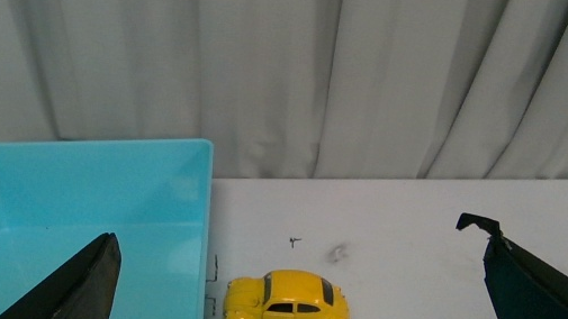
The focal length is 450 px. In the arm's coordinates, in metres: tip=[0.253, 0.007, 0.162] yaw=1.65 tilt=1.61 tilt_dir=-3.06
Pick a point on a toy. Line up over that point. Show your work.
Toy: pixel (287, 303)
Where the gripper would land: below the image
Gap right in the image ≈ 0.024 m
Gap up in the image ≈ 0.179 m
Image right, in the arm's axes = (cos(yaw), sin(yaw)) = (cos(1.65), sin(1.65)) = (-0.079, 0.997)
Image up, in the arm's axes = (-sin(yaw), cos(yaw)) = (-0.997, -0.079)
Move = gap right × image right + gap up × image up = 0.024 × (-0.079, 0.997) + 0.179 × (-0.997, -0.079) = (-0.180, 0.010) m
Target = tip + move = (0.253, 0.007) + (-0.180, 0.010) = (0.073, 0.017) m
Length of the move = √((-0.180)² + 0.010²) = 0.180 m
Lined up already (within 0.02 m)? 0.180 ≥ 0.02, so no
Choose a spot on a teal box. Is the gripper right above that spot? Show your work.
Teal box: pixel (39, 237)
Where the gripper would land: below the image
Gap right in the image ≈ -0.225 m
Gap up in the image ≈ 0.286 m
Image right, in the arm's axes = (cos(yaw), sin(yaw)) = (cos(1.65), sin(1.65)) = (-0.079, 0.997)
Image up, in the arm's axes = (-sin(yaw), cos(yaw)) = (-0.997, -0.079)
Move = gap right × image right + gap up × image up = -0.225 × (-0.079, 0.997) + 0.286 × (-0.997, -0.079) = (-0.267, -0.247) m
Target = tip + move = (0.253, 0.007) + (-0.267, -0.247) = (-0.014, -0.240) m
Length of the move = √((-0.267)² + (-0.247)²) = 0.364 m
Lined up (within 0.02 m)? 0.364 ≥ 0.02, so no
